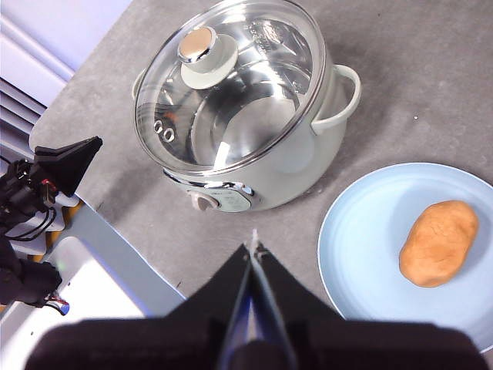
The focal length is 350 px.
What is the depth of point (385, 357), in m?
0.05
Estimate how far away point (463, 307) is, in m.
0.34
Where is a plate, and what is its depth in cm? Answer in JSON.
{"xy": [368, 221], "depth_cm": 40.2}
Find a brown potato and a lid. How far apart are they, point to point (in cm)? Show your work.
Brown potato: at (434, 253), depth ≈ 31.8 cm
Lid: at (216, 94), depth ≈ 50.2 cm
Gap across the image ≈ 29.0 cm
Depth gap = 50.2 - 31.8 = 18.4 cm
Total distance = √(gap across the image² + depth gap²) = √(29.0² + 18.4²) = 34.3 cm
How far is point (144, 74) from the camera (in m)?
0.45
